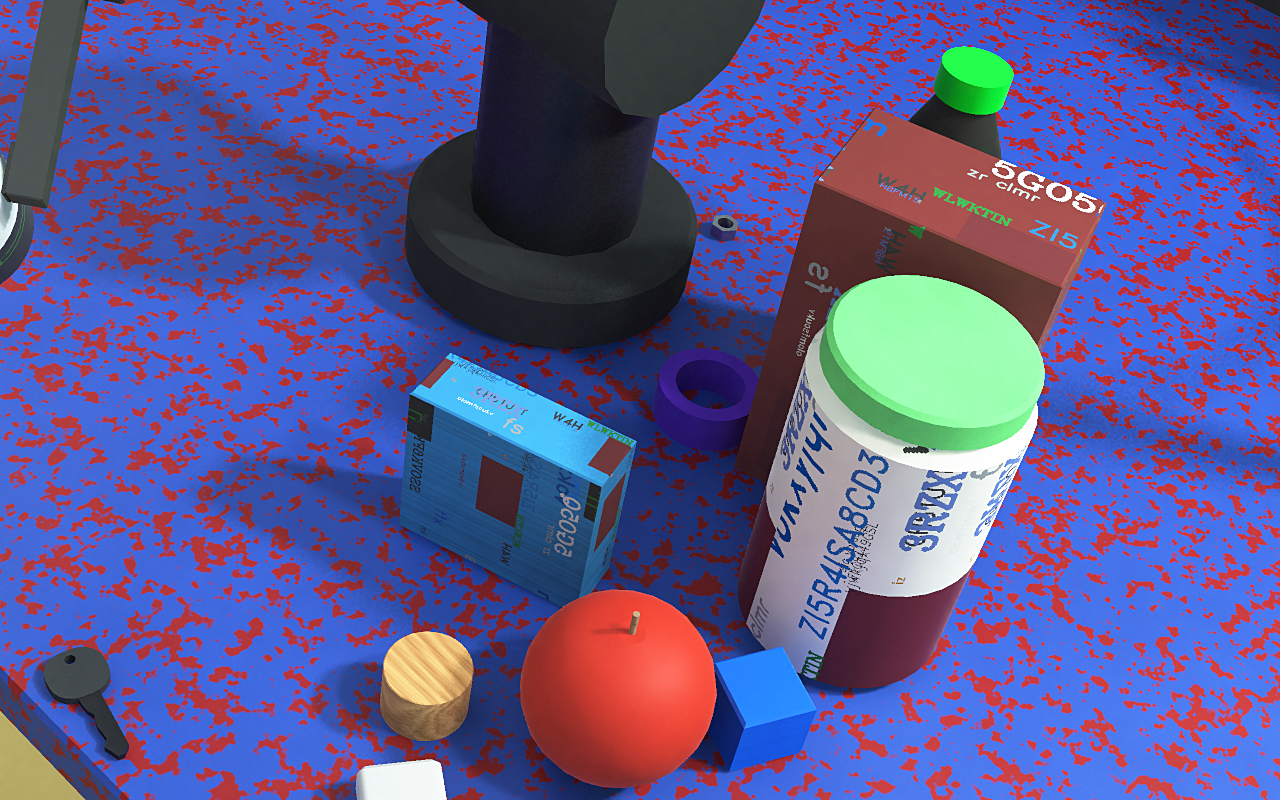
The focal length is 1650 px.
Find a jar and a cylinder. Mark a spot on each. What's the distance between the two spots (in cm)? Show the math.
Jar: pixel (888, 477), depth ≈ 56.8 cm
Cylinder: pixel (426, 686), depth ≈ 59.6 cm
Gap in the image plane ≈ 18.0 cm
Depth gap = 59.6 - 56.8 = 2.8 cm
Straight-line distance = √(gap in the image plane² + depth gap²) = √(18.0² + 2.8²) = 18.2 cm
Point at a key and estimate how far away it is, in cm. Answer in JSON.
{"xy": [86, 691], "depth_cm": 59.5}
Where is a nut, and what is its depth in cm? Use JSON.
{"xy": [724, 227], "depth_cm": 85.7}
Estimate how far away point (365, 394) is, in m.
0.730
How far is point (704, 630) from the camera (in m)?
0.664
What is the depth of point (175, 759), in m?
0.585
